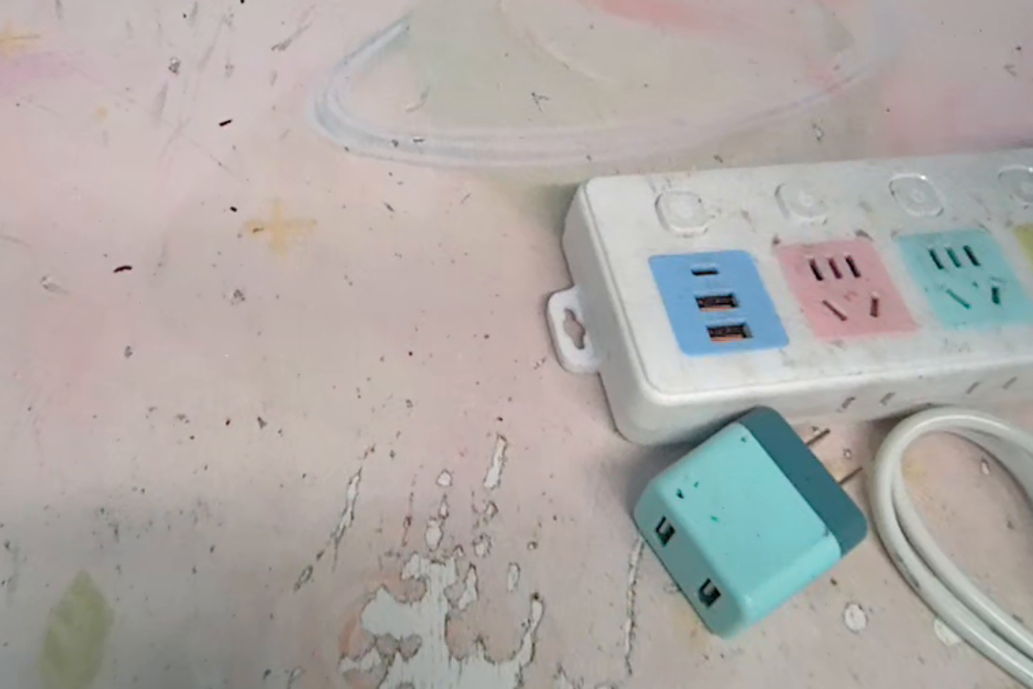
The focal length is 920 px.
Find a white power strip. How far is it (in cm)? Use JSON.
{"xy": [822, 289], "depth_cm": 27.9}
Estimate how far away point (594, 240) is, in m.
0.287
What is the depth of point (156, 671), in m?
0.230
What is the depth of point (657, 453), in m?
0.276
